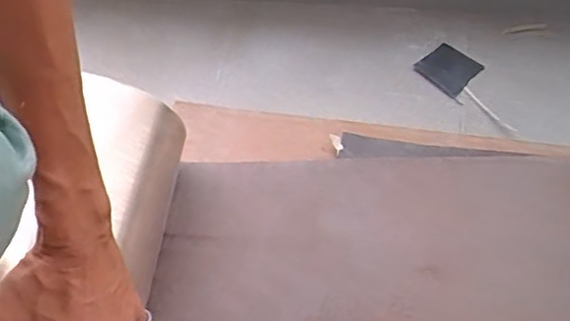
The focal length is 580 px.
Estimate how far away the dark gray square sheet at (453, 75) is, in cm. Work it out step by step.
Edge pixels: (421, 58), (463, 90)
Physical size: about 6.5 cm
Size in the image = sqrt((463 - 421)^2 + (90 - 58)^2) = 53 px
Distance = focal length * physical size / size in the image = 580 * 6.5 / 53 = 71.1 cm
